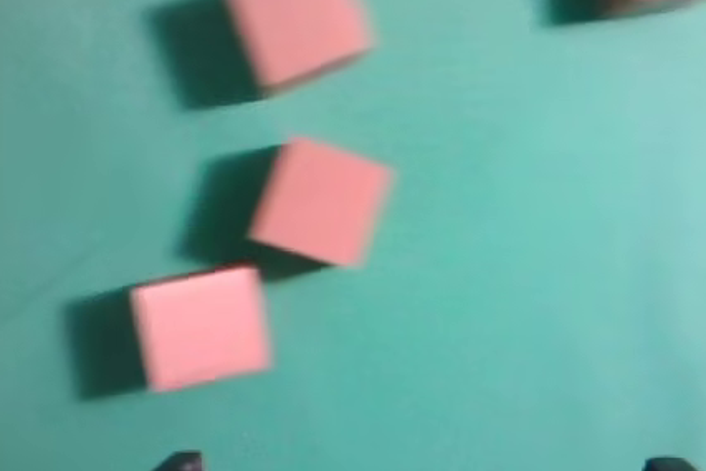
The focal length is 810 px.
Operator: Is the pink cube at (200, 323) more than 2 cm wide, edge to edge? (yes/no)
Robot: Yes.
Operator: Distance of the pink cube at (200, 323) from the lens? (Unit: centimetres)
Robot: I'd say 23.2 cm.
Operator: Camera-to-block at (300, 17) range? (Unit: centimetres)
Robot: Roughly 22.5 cm.
